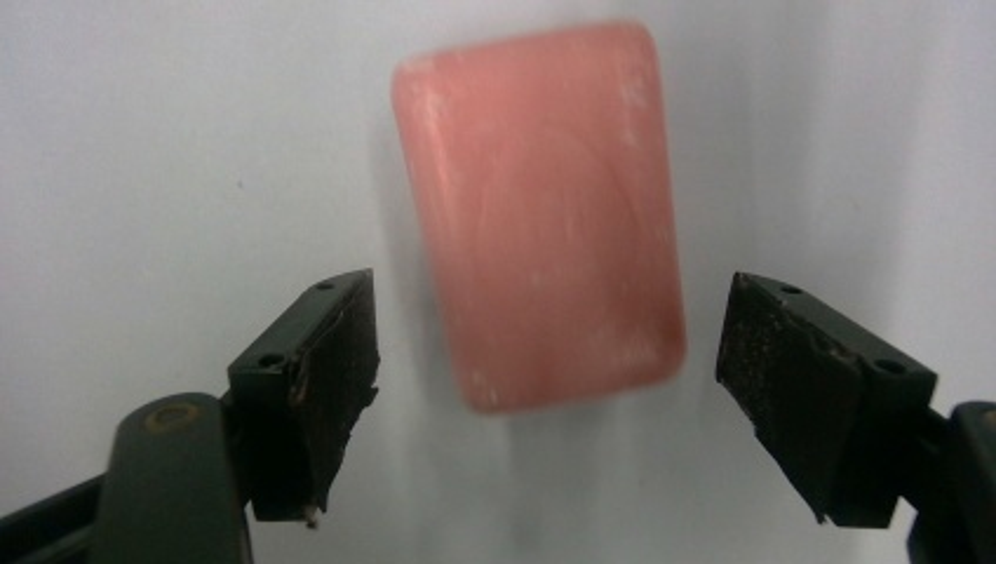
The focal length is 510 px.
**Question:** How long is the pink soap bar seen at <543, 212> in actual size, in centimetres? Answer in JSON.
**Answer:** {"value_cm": 7.5}

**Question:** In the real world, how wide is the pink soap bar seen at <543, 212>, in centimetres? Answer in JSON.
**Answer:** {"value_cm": 5.1}

